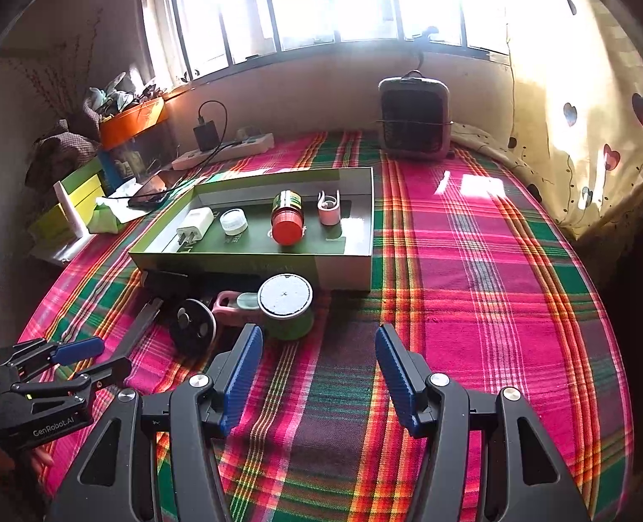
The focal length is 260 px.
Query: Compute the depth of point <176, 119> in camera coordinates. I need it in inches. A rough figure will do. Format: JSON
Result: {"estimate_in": 24}
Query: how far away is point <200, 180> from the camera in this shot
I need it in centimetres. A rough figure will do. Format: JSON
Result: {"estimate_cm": 44}
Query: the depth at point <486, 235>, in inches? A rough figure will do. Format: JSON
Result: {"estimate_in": 9}
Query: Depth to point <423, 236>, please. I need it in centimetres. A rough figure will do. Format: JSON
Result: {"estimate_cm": 23}
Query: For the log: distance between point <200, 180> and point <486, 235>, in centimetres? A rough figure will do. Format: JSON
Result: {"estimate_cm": 47}
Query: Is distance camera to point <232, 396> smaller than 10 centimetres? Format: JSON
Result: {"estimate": true}
